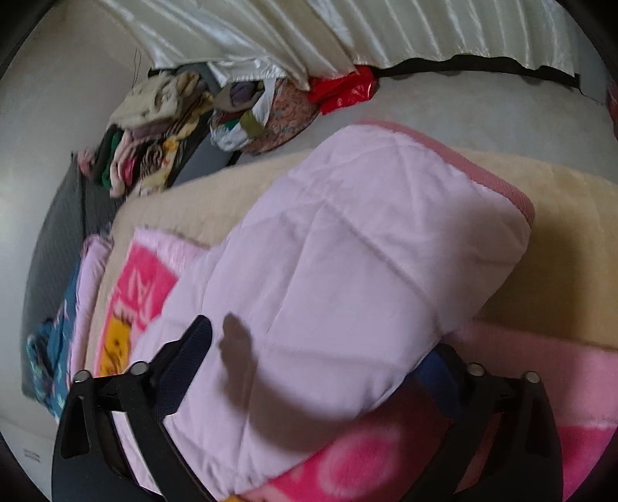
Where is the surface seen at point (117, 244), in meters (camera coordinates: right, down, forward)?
(-0.760, -0.037, 0.723)

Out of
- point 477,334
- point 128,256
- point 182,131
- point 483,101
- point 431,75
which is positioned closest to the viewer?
point 477,334

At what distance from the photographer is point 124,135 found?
94.7 centimetres

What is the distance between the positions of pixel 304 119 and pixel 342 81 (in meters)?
0.28

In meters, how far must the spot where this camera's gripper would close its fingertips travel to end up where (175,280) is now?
0.16

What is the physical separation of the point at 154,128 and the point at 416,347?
4.945 feet

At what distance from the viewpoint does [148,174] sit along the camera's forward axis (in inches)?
41.11

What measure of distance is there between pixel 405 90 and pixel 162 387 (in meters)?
1.25

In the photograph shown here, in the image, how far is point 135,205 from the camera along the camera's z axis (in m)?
0.72

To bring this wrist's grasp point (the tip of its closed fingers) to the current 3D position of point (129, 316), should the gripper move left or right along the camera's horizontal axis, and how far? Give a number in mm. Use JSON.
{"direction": "left", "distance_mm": 270}

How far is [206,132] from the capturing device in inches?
47.26

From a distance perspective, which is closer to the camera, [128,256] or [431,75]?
[128,256]

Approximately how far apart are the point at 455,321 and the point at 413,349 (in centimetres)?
2.1

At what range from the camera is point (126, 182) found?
40.73 inches

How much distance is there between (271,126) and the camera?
102.9 cm

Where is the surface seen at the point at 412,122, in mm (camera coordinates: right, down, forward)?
(412, -514, 763)

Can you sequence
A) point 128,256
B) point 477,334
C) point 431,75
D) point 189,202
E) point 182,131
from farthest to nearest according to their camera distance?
point 182,131, point 431,75, point 128,256, point 189,202, point 477,334

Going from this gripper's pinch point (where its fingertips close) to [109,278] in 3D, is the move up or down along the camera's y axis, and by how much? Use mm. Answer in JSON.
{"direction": "down", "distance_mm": 49}

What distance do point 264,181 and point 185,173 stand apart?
121.1cm

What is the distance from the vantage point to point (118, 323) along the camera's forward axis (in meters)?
0.28

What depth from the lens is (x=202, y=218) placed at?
25.4cm

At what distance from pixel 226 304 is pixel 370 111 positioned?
3.582 feet

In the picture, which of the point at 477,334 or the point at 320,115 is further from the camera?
the point at 320,115

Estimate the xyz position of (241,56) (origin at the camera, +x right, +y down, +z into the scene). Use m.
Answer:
(-0.353, -1.053, 0.908)

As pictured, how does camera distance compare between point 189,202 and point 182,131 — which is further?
point 182,131

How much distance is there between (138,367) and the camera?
0.06 m

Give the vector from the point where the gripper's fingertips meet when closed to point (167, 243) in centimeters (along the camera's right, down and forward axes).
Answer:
(-18.0, -4.9, 13.7)
